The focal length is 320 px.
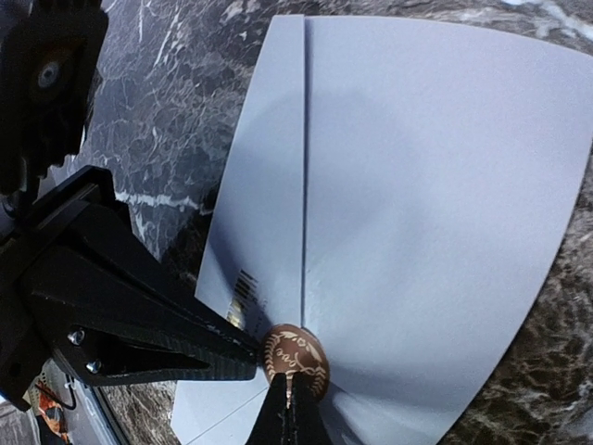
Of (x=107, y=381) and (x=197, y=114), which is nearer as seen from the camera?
(x=107, y=381)

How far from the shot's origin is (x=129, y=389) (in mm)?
201

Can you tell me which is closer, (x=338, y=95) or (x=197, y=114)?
(x=338, y=95)

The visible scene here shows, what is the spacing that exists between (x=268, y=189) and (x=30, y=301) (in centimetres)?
8.7

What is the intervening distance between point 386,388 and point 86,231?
10.7 cm

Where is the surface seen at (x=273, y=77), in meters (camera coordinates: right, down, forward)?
(-0.005, -0.054, 0.109)

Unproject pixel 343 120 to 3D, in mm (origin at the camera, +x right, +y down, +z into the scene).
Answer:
(17, -30, 90)

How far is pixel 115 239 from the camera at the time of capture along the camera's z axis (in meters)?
0.10

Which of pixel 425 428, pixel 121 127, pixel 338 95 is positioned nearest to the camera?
pixel 425 428

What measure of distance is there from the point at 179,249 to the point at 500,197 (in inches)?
5.26

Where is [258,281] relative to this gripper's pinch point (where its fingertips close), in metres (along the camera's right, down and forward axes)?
(-0.011, -0.031, 0.018)

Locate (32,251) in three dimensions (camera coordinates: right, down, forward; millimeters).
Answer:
(-82, 9, 79)

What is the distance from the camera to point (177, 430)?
0.15 metres

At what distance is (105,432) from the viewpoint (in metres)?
0.26

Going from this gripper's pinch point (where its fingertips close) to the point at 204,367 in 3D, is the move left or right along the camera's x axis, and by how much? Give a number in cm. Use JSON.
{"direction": "left", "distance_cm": 2.9}

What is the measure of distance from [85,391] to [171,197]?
0.34 meters

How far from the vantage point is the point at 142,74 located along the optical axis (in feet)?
0.63

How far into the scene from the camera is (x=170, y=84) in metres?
0.16

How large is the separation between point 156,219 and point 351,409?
13.5cm

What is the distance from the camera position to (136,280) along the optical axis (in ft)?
0.30

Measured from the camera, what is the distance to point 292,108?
0.10 metres

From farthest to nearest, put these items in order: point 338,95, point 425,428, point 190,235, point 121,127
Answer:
point 121,127
point 190,235
point 338,95
point 425,428

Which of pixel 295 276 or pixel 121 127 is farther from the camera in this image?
pixel 121 127

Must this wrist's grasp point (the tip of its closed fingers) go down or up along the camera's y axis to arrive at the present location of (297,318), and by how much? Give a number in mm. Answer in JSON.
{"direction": "up", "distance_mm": 21}

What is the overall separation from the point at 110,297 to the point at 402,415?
9.2 centimetres

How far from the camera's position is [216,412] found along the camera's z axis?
129 mm

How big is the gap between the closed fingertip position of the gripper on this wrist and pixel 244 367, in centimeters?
1.6
